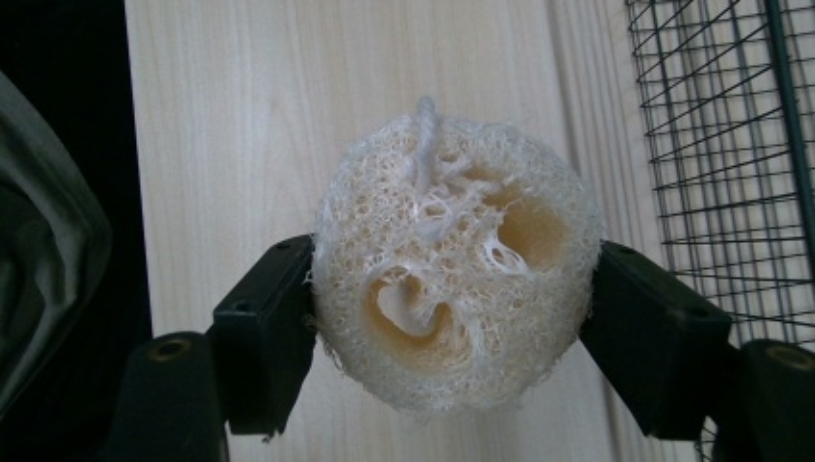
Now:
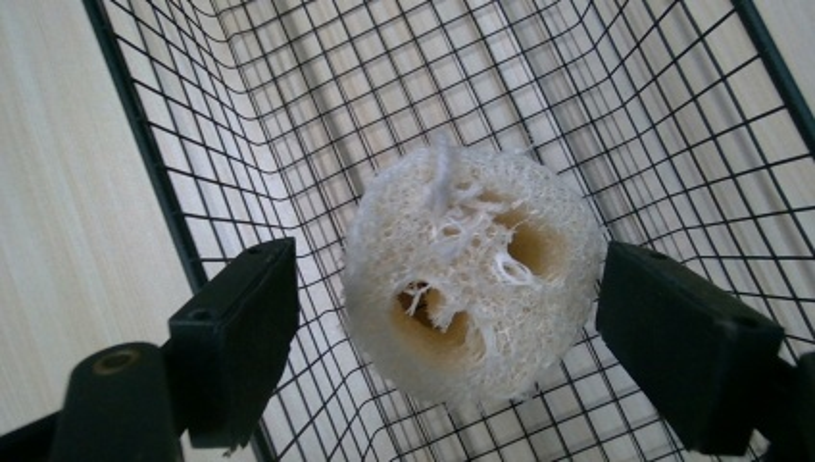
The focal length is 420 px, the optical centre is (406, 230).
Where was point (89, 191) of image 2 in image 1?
[455, 97]
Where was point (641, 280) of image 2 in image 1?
on the gripper
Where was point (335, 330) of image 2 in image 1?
hidden
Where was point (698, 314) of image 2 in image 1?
on the gripper
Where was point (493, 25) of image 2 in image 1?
out of view
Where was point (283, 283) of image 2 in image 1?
on the gripper
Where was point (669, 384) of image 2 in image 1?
on the gripper
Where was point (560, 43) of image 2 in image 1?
out of view
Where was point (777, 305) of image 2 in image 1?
out of view
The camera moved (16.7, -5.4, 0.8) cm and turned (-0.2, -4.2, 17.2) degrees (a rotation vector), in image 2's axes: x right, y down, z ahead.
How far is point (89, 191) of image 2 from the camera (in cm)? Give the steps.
In image 1: (455, 97)
Lens distortion: small
With the camera's turn undone = (455, 97) rotated by (0.2, 4.2, -17.2) degrees = (444, 81)
Parallax in x = 444 - 89 = 355 px
Pixels from centre = 444 - 406 = 38 px
Depth = (focal length · move right - pixels from centre · move ahead) / parallax = (420 · 16.7 - 38 · 0.8) / 355 = (7014 - 30.4) / 355 = 6983.6 / 355 = 19.7 cm
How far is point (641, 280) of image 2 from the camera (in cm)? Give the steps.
In image 1: it moves with the camera, so can't triangulate
Estimated depth ≈ 8.2 cm
